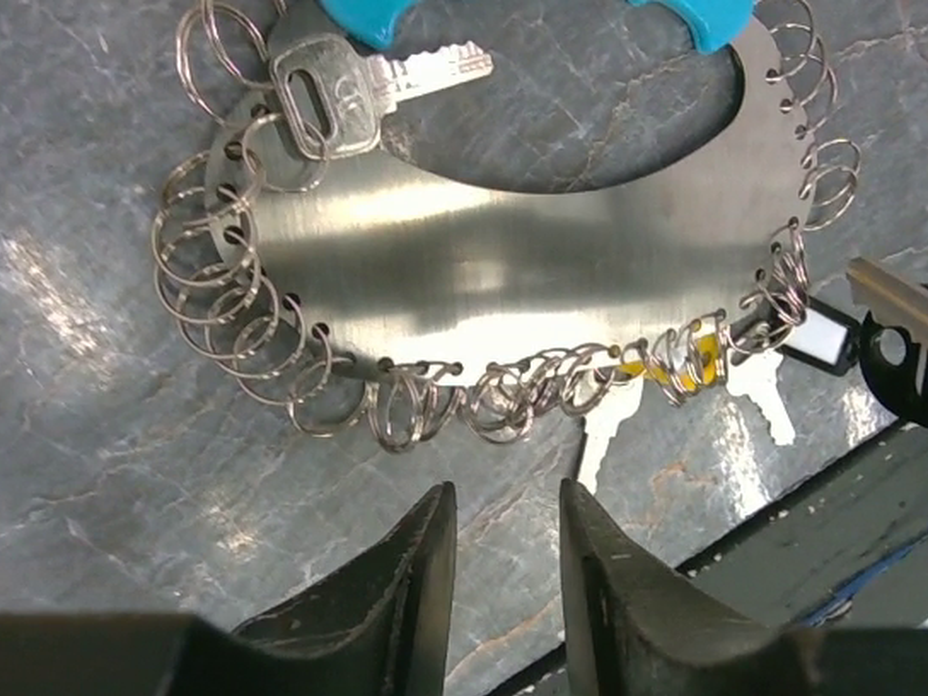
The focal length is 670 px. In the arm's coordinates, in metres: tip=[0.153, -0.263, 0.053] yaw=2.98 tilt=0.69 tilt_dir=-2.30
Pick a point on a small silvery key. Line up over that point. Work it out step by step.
Small silvery key: at (357, 89)
Where the gripper would land: (442, 432)
Gap right in the picture ≈ -0.018 m
Gap up in the picture ≈ 0.086 m
Picture right, in the arm's axes = (cos(yaw), sin(yaw)) = (cos(2.98), sin(2.98)) = (-0.987, 0.161)
Picture up, in the arm's axes = (-sin(yaw), cos(yaw)) = (-0.161, -0.987)
Move = gap right × picture right + gap up × picture up = -0.018 × (-0.987, 0.161) + 0.086 × (-0.161, -0.987) = (0.004, -0.088) m
New position = tip + move = (0.153, -0.263) + (0.004, -0.088) = (0.157, -0.351) m
Length of the move = √(0.004² + (-0.088)²) = 0.088 m
Lined up to begin with (within 0.02 m)? 0.088 ≥ 0.02, so no
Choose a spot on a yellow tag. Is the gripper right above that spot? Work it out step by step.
Yellow tag: at (710, 345)
Where the gripper would land: (442, 432)
Gap right in the picture ≈ 0.092 m
Gap up in the picture ≈ 0.016 m
Picture right, in the arm's axes = (cos(yaw), sin(yaw)) = (cos(2.98), sin(2.98)) = (-0.987, 0.161)
Picture up, in the arm's axes = (-sin(yaw), cos(yaw)) = (-0.161, -0.987)
Move = gap right × picture right + gap up × picture up = 0.092 × (-0.987, 0.161) + 0.016 × (-0.161, -0.987) = (-0.093, -0.001) m
New position = tip + move = (0.153, -0.263) + (-0.093, -0.001) = (0.060, -0.264) m
Length of the move = √((-0.093)² + (-0.001)²) = 0.093 m
Lined up (within 0.02 m)? 0.093 ≥ 0.02, so no
